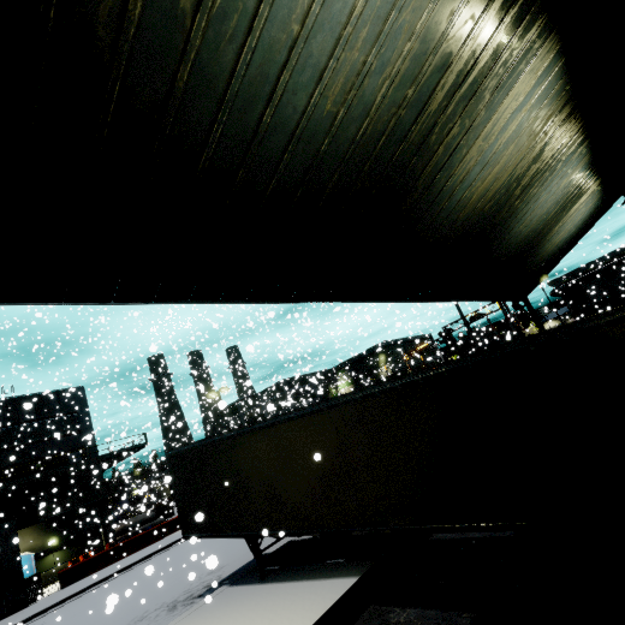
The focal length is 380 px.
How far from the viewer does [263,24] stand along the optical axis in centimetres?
339

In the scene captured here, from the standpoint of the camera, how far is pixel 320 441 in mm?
8687

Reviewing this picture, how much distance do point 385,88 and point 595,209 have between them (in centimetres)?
1584

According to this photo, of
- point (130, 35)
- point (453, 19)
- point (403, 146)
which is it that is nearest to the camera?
point (130, 35)

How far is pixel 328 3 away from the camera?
3.60 m

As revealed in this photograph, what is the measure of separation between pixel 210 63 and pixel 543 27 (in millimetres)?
5407

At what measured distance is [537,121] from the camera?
301 inches

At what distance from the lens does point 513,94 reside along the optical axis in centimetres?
647

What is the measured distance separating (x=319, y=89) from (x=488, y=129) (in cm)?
405

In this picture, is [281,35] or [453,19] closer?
[281,35]

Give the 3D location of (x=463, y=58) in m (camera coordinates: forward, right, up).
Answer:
(5.16, 2.03, 3.41)

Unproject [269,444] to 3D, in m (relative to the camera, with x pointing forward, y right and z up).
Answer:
(9.78, -1.07, -3.36)

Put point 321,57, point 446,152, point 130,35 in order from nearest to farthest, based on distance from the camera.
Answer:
point 130,35 → point 321,57 → point 446,152

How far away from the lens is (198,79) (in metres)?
3.37

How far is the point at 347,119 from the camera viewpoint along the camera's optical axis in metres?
4.67

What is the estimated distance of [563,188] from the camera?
11.4 m

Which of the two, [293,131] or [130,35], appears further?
[293,131]

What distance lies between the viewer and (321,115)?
14.4ft

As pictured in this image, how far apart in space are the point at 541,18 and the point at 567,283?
6220 cm

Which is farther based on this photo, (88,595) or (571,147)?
(88,595)

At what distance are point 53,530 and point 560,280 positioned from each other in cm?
6826

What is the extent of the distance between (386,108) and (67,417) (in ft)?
131

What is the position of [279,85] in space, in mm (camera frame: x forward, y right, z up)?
(3853, -323, 2247)
